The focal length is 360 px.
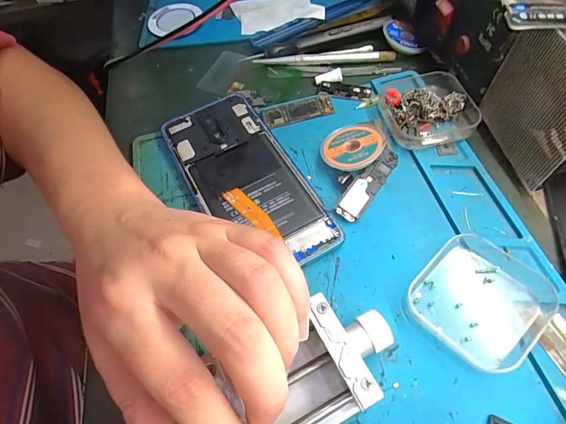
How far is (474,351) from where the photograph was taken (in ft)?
0.643

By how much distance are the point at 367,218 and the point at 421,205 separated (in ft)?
0.129

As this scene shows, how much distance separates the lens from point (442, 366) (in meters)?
0.196

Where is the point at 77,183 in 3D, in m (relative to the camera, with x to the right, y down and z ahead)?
(-0.122, -0.017, 0.213)

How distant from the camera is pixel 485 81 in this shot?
10.01 inches

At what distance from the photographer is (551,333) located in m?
0.198

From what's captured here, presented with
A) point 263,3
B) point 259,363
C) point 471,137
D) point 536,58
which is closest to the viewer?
point 259,363

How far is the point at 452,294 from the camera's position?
0.694 ft

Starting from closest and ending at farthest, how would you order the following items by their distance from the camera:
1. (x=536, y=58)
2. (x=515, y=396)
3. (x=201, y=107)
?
(x=515, y=396) → (x=536, y=58) → (x=201, y=107)

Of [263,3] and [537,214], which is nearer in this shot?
[537,214]

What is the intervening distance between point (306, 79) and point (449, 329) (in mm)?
231

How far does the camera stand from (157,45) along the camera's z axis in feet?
1.121

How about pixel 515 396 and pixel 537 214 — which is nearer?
pixel 515 396

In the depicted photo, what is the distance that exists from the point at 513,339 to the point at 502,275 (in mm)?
36

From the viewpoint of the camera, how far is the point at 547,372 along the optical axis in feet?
0.612

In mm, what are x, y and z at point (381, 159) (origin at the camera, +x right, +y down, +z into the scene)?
(71, -38, 261)

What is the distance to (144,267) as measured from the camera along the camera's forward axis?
0.144 m

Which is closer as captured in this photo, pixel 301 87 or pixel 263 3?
pixel 301 87

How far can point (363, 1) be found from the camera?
0.351 m

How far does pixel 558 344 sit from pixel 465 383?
0.057m

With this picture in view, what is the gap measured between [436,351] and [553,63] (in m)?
0.174

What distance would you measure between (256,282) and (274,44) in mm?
265

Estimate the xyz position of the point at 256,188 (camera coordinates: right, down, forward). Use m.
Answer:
(-0.018, -0.017, 0.252)
